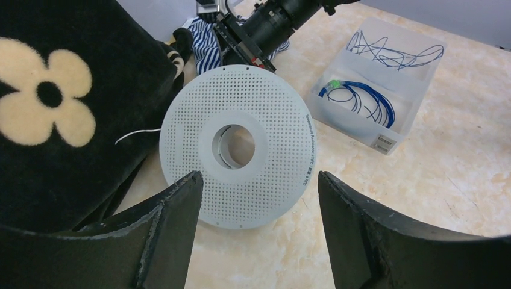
Looking at this frame, how far are the fingertips from the blue-and-white striped cloth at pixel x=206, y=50? 17.3 in
How far apart are the jaw tips and the pale round spool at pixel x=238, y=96? 7.0 in
